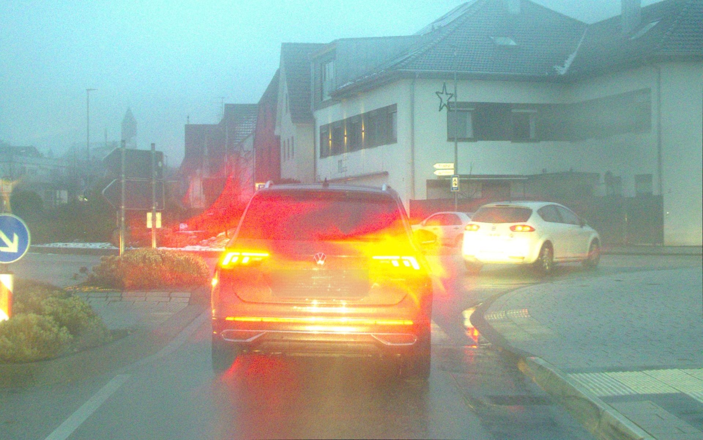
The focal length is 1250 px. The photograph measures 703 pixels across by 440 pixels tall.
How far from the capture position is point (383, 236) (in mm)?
9569

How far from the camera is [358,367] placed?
947 centimetres

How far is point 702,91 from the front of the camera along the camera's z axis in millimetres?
48988

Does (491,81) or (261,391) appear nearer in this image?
(261,391)

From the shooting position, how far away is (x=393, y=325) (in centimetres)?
950

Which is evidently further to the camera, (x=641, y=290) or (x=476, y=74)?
(x=476, y=74)

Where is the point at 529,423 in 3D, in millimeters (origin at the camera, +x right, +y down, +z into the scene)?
(1269, 1455, 8836)

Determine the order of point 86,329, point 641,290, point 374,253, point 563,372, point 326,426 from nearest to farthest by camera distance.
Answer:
point 326,426
point 374,253
point 563,372
point 86,329
point 641,290

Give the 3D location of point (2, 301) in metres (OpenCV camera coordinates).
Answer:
(-2.97, 0.73, 10.76)

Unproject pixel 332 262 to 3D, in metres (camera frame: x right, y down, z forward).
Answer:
(-0.13, 0.36, 9.57)

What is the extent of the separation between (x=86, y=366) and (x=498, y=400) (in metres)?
3.38

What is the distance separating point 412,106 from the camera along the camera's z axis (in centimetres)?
5501

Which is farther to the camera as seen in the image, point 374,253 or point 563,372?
point 563,372

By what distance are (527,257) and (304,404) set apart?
50.3 feet

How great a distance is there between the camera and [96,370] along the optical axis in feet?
34.4

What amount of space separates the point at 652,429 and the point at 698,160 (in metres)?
42.9

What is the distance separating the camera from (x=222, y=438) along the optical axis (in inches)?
312

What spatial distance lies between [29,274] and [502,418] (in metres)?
4.36

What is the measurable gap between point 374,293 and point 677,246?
41.2 metres

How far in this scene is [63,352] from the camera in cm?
1067

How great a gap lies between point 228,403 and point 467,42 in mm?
49788

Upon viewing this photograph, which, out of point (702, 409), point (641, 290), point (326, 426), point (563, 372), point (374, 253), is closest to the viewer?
point (702, 409)

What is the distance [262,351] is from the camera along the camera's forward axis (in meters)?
9.49
